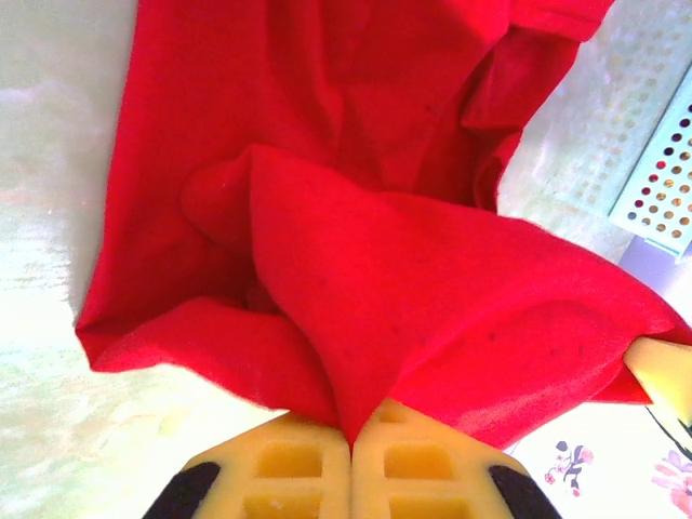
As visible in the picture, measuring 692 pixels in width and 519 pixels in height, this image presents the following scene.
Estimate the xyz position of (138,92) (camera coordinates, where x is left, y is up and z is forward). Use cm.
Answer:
(6.8, 5.4, 13.7)

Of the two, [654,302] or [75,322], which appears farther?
[654,302]

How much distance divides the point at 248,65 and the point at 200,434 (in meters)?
0.194

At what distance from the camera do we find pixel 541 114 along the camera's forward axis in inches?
11.53

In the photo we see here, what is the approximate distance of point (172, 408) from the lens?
0.702 feet

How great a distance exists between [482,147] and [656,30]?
21.8 centimetres

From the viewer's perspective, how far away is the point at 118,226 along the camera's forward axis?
0.151 metres

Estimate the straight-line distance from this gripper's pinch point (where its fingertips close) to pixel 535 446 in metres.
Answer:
0.873

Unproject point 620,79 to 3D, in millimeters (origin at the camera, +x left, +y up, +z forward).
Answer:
(-224, 147, 344)

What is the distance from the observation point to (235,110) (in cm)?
15.6

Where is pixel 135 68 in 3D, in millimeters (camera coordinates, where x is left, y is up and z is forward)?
(67, 60, 133)

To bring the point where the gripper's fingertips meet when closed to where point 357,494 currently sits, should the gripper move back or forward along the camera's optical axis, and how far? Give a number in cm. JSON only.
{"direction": "back", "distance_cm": 3.9}

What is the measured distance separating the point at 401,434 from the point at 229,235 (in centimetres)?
11.7

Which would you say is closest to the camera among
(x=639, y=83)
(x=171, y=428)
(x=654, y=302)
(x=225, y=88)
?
(x=225, y=88)

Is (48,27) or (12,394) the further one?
(12,394)

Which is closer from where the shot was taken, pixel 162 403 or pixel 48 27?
pixel 48 27

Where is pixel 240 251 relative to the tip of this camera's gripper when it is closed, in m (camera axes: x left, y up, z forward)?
(0.044, 0.033, 0.079)

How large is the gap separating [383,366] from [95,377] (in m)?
0.149

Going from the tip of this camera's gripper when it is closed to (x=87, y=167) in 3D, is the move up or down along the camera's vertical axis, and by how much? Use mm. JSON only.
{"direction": "up", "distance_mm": 60}

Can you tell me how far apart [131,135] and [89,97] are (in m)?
0.016

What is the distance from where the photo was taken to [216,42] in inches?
5.69

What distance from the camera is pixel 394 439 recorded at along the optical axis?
71 mm

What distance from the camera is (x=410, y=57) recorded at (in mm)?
189

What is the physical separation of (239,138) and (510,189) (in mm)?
229

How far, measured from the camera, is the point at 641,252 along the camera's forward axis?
0.668 m

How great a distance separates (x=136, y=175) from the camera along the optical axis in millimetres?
148

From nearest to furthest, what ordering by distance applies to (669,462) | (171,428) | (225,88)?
1. (225,88)
2. (171,428)
3. (669,462)
